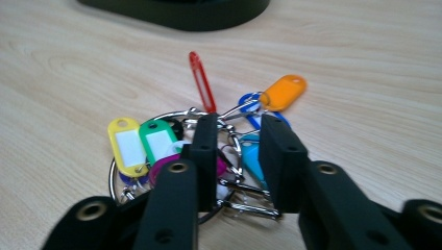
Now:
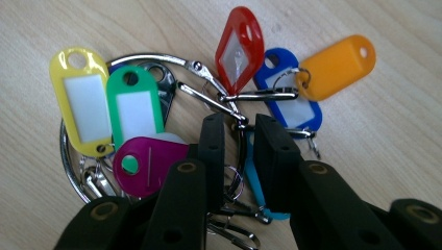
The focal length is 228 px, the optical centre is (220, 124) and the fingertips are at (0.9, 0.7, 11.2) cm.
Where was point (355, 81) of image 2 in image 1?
[301, 95]
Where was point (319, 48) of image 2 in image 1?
[268, 87]
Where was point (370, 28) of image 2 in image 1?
[294, 71]
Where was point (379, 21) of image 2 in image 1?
[297, 67]
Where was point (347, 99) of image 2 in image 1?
[302, 106]
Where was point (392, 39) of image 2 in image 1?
[310, 71]
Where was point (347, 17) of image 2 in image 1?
[277, 70]
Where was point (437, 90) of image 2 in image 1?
[356, 85]
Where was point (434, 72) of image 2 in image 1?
[347, 78]
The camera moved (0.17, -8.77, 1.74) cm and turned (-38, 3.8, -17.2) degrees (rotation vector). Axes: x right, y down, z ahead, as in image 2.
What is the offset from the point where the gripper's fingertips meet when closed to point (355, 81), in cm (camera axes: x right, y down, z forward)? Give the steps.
Match in image 1: (301, 95)
Lens distortion: small
Without the rotation = (301, 95) rotated by (38, -3.8, 17.2) degrees = (342, -60)
Disparity in y = -60 - 81 = -141 px
Pixels from centre = -60 - 124 = -184 px
Depth = (focal length · move down - pixels from centre · move ahead) / disparity = (228 · (-8.77) - (-184) · 1.74) / (-141) = (-1999.56 - (-320.16)) / (-141) = -1679.4 / (-141) = 11.9 cm
Right of the camera ≈ 7.2 cm
Down from the camera ≈ -2.3 cm
From the fingertips = (right, down, depth) - fingertips = (7.2, -2.3, 11.9) - (0.9, 0.7, 11.2) = (6.3, -3.0, 0.7) cm
Between the fingers? no
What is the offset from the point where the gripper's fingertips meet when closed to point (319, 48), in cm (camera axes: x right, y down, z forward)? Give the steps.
Match in image 1: (268, 87)
Lens distortion: small
Without the rotation = (268, 87) rotated by (38, -3.8, 17.2) degrees = (309, -91)
Disparity in y = -91 - 48 = -139 px
Pixels from centre = -91 - 124 = -215 px
Depth = (focal length · move down - pixels from centre · move ahead) / disparity = (228 · (-8.77) - (-215) · 1.74) / (-139) = (-1999.56 - (-374.1)) / (-139) = -1625.46 / (-139) = 11.7 cm
Right of the camera = (x - centre x) · depth / focal length = (319 - 220) · 11.7 / 228 = 5.1 cm
Down from the camera = (y - centre y) · depth / focal length = (48 - 124) · 11.7 / 228 = -3.9 cm
From the fingertips = (right, down, depth) - fingertips = (5.1, -3.9, 11.7) - (0.9, 0.7, 11.2) = (4.2, -4.6, 0.5) cm
Between the fingers? no
